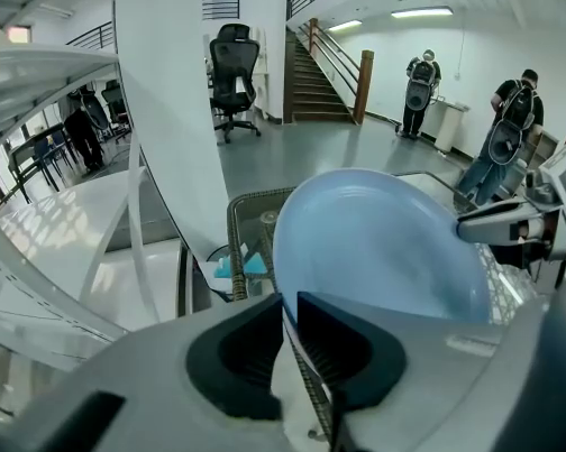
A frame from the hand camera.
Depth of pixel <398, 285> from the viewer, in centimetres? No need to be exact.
15 cm
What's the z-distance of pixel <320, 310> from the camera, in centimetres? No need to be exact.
8 cm
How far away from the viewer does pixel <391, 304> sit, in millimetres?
140 mm
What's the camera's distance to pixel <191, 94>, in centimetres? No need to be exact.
38 cm
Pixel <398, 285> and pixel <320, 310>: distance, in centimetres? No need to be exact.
12 cm
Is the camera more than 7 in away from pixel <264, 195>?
yes
